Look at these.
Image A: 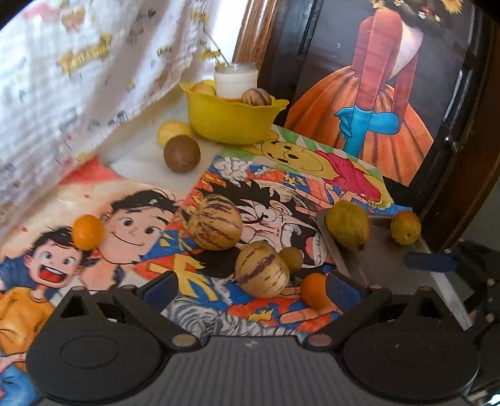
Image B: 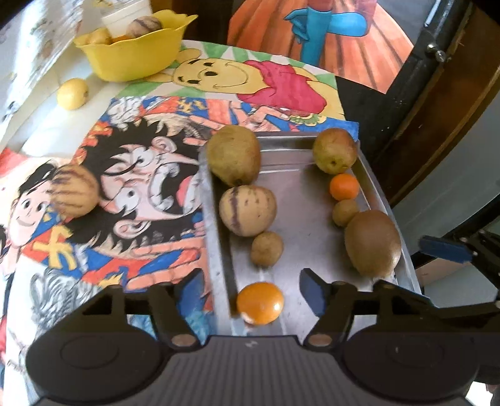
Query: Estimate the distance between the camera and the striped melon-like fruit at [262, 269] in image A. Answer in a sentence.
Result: The camera sees the striped melon-like fruit at [262, 269] in image A at a depth of 6.9 inches.
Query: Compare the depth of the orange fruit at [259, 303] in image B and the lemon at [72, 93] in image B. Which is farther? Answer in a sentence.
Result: Of the orange fruit at [259, 303] in image B and the lemon at [72, 93] in image B, the more remote from the camera is the lemon.
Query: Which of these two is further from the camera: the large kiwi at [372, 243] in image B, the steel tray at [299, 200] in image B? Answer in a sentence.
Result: Comparing how far the large kiwi at [372, 243] in image B and the steel tray at [299, 200] in image B are from the camera, the farther is the steel tray.
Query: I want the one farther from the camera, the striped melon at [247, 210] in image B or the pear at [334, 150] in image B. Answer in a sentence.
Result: Looking at the striped melon at [247, 210] in image B and the pear at [334, 150] in image B, the one further back is the pear.
